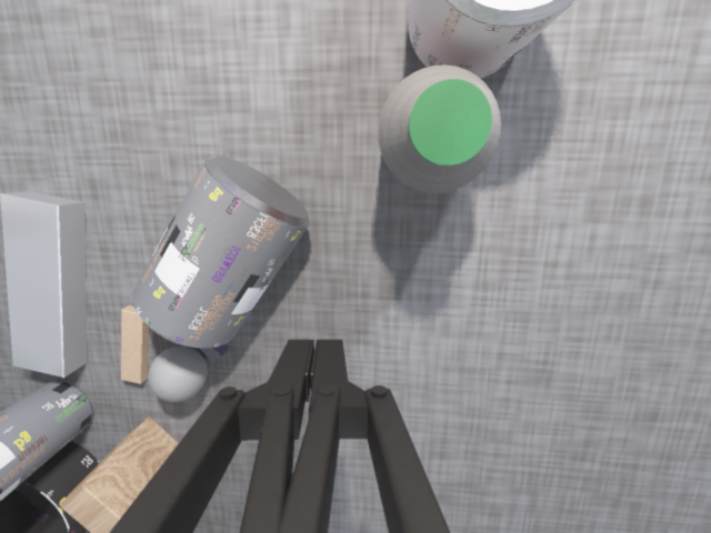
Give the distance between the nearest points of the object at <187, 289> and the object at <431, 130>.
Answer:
0.061 metres
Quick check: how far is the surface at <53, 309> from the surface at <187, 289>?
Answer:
0.152 metres
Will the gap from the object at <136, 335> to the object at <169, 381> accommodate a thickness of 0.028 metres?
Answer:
no
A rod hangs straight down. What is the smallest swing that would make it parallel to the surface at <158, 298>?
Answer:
74°
